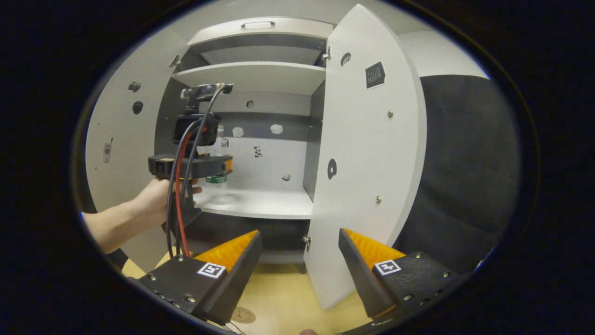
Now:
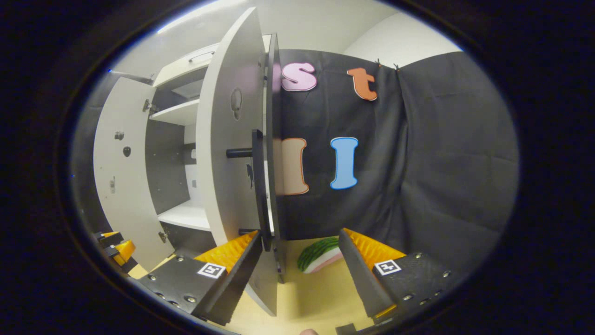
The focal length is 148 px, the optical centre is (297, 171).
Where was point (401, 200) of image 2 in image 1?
hidden
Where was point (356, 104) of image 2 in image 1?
hidden
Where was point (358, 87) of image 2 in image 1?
hidden
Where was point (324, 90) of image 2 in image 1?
hidden
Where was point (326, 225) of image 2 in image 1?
hidden
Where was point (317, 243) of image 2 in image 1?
hidden
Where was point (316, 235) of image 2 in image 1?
hidden
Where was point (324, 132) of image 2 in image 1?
hidden
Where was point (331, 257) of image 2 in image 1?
hidden
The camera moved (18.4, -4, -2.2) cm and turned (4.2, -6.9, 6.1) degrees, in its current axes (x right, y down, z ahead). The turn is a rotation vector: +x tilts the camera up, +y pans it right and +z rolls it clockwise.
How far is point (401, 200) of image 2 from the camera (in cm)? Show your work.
Same point in image 1: hidden, so can't triangulate
Depth by eye: about 74.0 cm
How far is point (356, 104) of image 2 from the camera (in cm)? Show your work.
Same point in image 1: hidden, so can't triangulate
Depth by eye: about 66.0 cm
